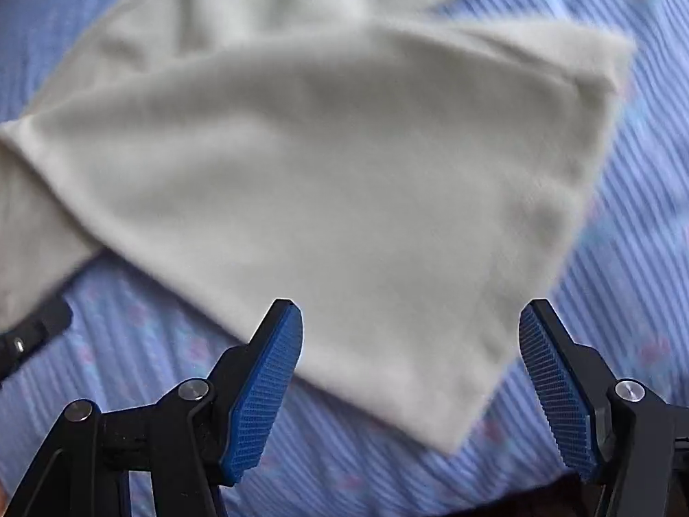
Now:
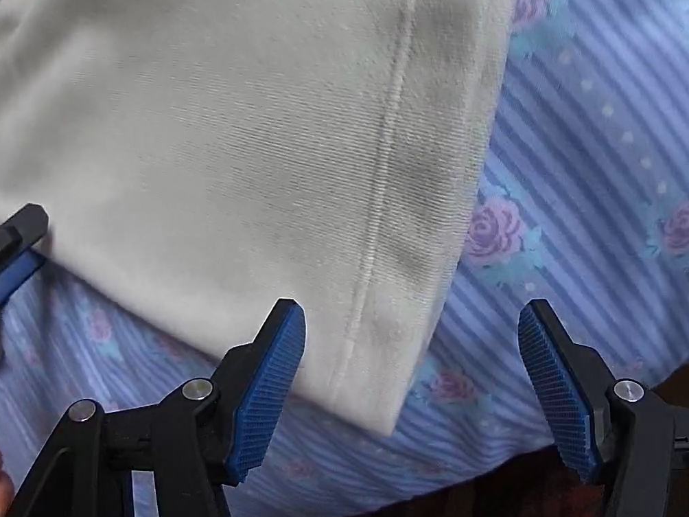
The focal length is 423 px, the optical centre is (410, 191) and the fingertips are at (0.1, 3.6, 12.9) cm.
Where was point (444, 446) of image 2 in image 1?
[467, 475]
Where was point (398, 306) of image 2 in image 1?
[480, 374]
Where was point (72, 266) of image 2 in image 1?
[194, 301]
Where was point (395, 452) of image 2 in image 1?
[433, 476]
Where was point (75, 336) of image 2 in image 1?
[159, 350]
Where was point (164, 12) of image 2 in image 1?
[337, 139]
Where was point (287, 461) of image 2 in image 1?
[344, 474]
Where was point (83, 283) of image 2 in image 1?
[197, 315]
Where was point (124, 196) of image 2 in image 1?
[268, 264]
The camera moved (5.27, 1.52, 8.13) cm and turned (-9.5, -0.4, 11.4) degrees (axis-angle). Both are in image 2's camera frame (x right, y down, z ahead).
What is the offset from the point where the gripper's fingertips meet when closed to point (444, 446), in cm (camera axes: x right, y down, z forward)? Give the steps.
In image 1: (467, 475)
Lens distortion: too large to triangulate
Depth by eye ≈ 15.9 cm
Right of the camera ≈ 1.5 cm
Down from the camera ≈ 11.1 cm
From the fingertips = (right, down, depth) − fingertips = (1.5, 11.1, 15.9) − (0.1, 3.6, 12.9) = (1.4, 7.5, 3.0) cm
Between the fingers? no
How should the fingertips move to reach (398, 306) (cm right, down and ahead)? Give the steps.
In image 1: (480, 374)
Lens distortion: too large to triangulate
Depth by eye ≈ 11.9 cm
Right of the camera = (x − centre x) × depth ÷ focal length = (398 − 410) × 11.9 ÷ 423 = -0.3 cm
Down from the camera = (y − centre y) × depth ÷ focal length = (306 − 191) × 11.9 ÷ 423 = 3.2 cm
From the fingertips = (right, down, depth) − fingertips = (-0.3, 3.2, 11.9) − (0.1, 3.6, 12.9) = (-0.4, -0.4, -1.0) cm
Between the fingers? yes
